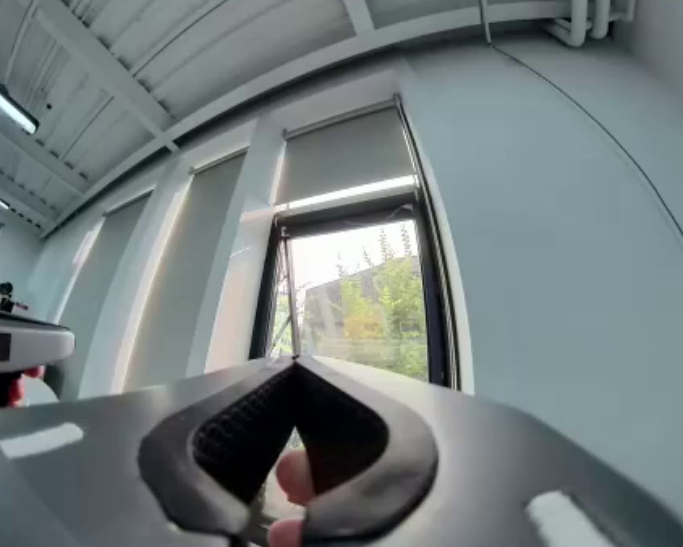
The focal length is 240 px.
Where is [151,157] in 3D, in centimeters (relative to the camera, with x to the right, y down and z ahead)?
(-183.0, -110.3, 178.6)

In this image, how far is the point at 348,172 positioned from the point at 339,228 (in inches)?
11.24

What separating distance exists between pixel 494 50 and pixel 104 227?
12.622ft

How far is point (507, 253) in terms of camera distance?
583 mm

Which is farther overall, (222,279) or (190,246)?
(190,246)

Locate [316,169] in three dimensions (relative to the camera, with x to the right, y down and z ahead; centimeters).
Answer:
(-12.2, -55.4, 123.3)

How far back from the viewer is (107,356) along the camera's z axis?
3.361ft

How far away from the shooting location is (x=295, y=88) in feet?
4.334

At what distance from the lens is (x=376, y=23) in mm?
975

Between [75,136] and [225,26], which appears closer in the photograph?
[225,26]

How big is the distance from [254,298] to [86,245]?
2838 millimetres

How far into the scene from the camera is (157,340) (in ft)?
3.610

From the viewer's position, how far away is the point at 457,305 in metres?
0.719

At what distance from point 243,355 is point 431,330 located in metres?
0.693

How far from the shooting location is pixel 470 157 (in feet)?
2.363

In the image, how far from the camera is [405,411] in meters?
0.073

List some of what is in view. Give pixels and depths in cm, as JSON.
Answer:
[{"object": "pale bar", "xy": [345, 198], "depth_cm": 112.0}]

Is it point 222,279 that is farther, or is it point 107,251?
point 107,251
